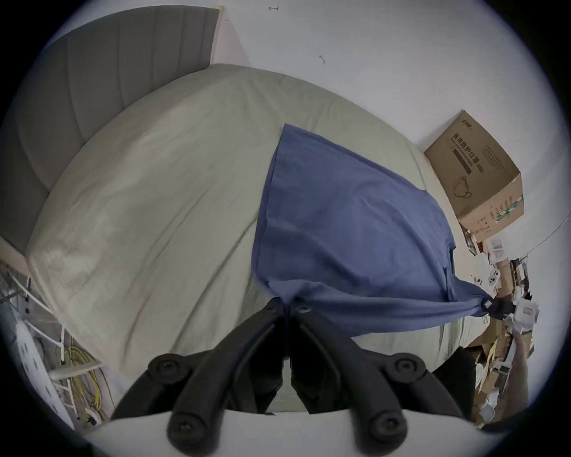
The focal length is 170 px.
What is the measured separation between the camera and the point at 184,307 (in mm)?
153

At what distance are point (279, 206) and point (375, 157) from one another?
0.40 meters

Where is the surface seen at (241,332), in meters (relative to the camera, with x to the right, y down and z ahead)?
(-0.021, 0.049, 0.069)

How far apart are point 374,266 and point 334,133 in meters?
0.38

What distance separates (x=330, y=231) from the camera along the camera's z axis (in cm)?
25.8

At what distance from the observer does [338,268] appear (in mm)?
229

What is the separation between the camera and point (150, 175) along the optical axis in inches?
8.10

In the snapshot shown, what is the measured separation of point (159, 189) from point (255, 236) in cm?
16.5

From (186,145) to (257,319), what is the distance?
31.5 cm

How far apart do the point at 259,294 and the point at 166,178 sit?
0.727 ft

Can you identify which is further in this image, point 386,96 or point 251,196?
point 386,96

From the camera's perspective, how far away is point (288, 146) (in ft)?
1.07

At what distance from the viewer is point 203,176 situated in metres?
0.23

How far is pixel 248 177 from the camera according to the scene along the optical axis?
258 millimetres

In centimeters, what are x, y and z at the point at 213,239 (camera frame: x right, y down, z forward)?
(-9.1, 1.2, 19.8)

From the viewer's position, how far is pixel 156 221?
7.17 inches

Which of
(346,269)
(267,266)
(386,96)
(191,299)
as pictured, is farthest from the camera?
(386,96)

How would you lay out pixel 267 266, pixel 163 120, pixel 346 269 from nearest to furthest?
1. pixel 267 266
2. pixel 346 269
3. pixel 163 120

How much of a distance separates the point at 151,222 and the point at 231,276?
0.13 metres

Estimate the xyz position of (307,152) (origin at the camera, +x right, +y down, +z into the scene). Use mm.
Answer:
(45, -164, 334)

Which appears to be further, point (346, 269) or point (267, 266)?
point (346, 269)

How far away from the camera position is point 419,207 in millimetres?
411

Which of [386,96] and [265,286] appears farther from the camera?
[386,96]
